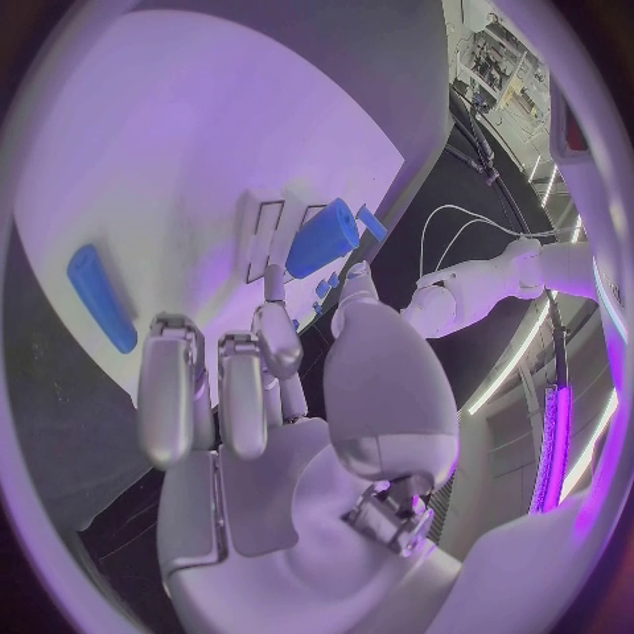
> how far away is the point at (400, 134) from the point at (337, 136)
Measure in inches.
I get 5.5 inches.
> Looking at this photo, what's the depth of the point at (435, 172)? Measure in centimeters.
It's roughly 48.5 centimeters from the lens.
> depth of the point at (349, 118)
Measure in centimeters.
Around 10.1 centimeters.
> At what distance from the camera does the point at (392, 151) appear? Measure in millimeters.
184 millimeters from the camera.
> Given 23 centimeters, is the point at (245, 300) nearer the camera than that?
Yes.
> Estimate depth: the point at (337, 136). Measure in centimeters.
That's 10.8 centimeters.
